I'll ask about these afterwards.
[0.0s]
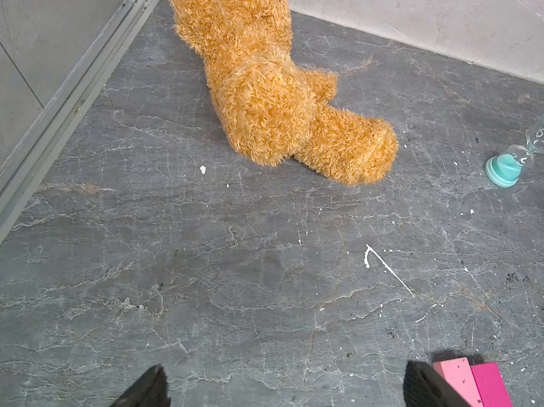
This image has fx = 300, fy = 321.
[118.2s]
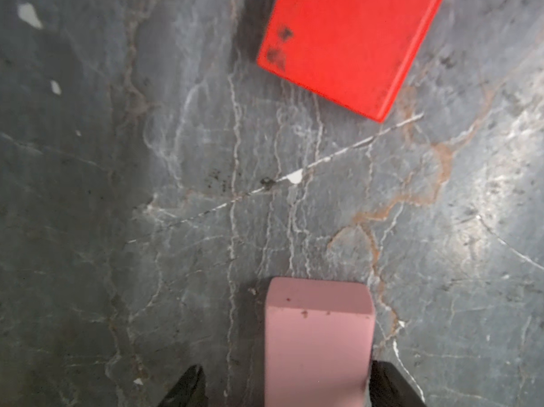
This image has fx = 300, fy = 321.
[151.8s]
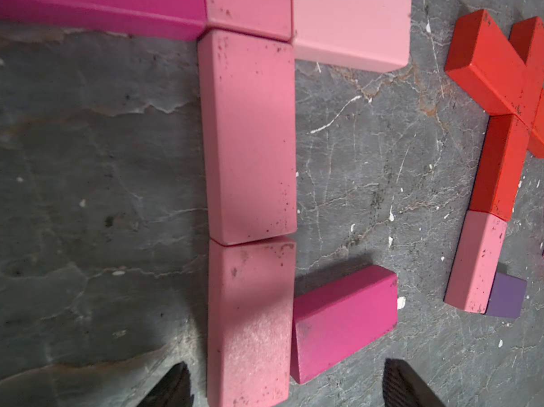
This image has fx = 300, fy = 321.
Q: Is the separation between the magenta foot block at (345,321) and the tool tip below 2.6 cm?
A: No
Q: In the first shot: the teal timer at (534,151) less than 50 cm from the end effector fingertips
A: Yes
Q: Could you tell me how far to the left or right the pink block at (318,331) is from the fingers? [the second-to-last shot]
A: Right: 0.8 cm
